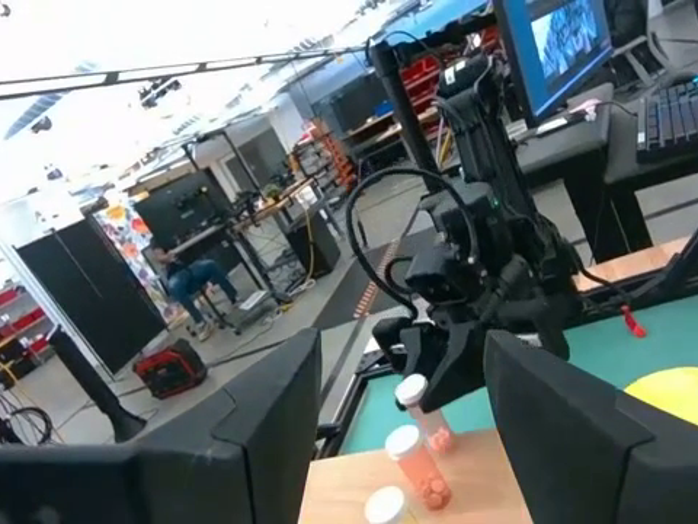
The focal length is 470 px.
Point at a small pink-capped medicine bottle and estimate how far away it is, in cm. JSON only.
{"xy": [431, 421], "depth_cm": 38.3}
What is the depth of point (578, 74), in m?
1.131
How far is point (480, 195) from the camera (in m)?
0.438
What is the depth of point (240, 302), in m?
4.633
